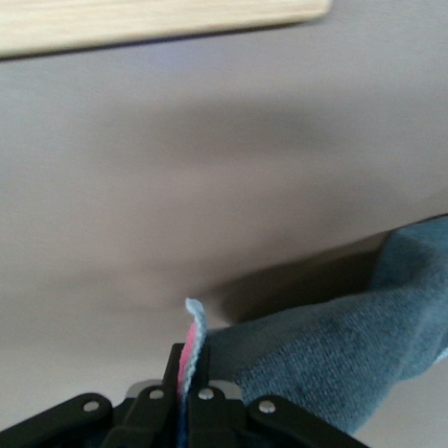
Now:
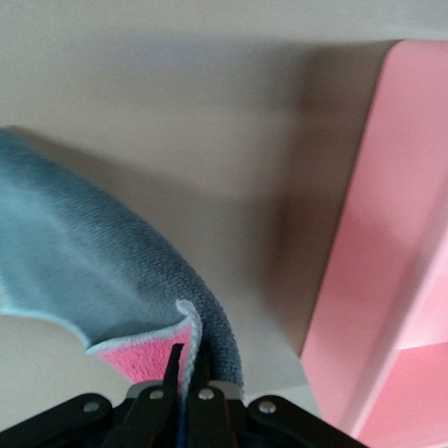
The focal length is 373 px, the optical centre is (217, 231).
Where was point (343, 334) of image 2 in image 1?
out of view
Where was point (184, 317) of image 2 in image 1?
moved
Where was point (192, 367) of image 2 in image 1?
on the gripper
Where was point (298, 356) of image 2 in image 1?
out of view
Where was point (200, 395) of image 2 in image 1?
on the gripper
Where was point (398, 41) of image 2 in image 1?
out of view
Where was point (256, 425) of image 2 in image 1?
on the gripper
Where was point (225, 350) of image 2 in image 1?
moved
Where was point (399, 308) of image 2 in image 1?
out of view
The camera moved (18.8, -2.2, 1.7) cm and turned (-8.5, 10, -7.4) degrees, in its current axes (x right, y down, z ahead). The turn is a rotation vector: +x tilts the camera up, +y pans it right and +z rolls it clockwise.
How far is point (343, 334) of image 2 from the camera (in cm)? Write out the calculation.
Same point in image 1: out of view, so can't triangulate
Depth by eye ≈ 28.4 cm
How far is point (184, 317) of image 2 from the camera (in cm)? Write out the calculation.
Same point in image 1: it moved, so can't triangulate
Depth by eye ≈ 17.4 cm
